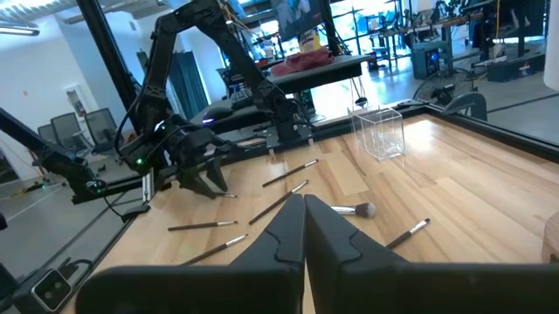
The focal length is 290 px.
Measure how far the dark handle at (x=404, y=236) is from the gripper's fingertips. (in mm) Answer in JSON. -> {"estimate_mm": 290}
